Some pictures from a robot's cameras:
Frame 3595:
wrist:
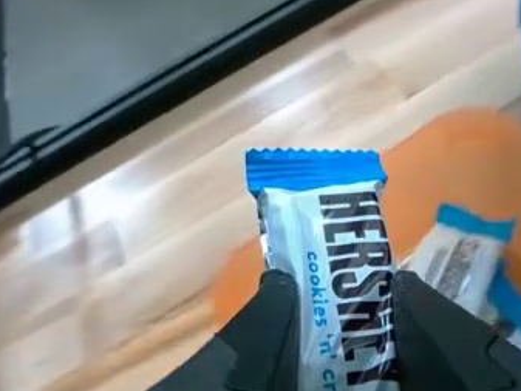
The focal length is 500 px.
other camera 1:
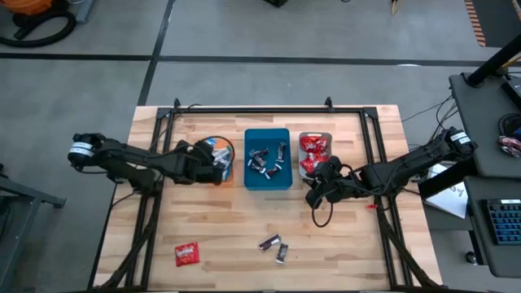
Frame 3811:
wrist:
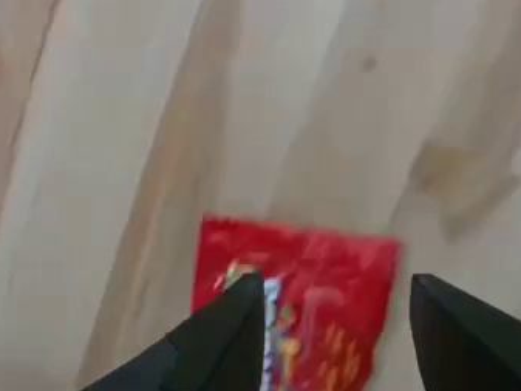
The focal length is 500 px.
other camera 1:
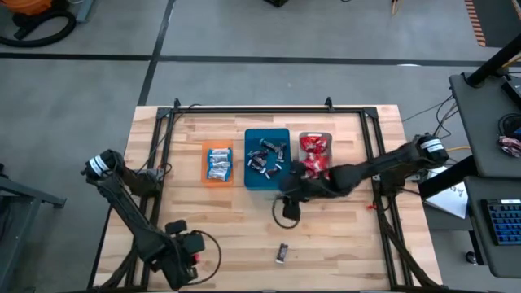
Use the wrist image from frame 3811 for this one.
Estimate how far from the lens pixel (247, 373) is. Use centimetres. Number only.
8.3
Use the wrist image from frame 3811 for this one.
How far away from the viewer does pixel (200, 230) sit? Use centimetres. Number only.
18.6
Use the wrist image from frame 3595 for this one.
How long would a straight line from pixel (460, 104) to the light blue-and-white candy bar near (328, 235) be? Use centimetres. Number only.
19.8
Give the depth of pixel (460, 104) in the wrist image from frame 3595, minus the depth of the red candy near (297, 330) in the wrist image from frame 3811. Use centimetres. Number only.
8.1
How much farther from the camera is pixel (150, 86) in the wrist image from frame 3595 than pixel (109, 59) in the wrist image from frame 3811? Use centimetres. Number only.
16.1
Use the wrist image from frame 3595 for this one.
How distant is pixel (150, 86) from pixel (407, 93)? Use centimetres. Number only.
16.8
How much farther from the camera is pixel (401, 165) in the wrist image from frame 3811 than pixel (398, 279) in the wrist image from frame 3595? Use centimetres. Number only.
8.2
